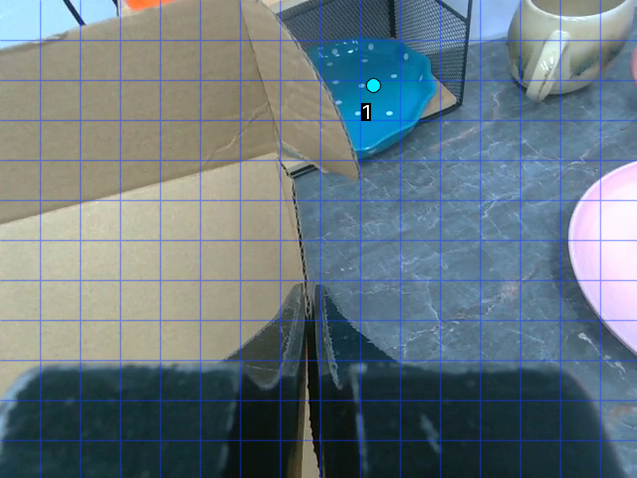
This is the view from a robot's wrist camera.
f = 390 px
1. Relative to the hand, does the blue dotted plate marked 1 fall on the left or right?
Pretty sure it's right.
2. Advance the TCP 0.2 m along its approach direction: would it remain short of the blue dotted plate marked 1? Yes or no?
Yes
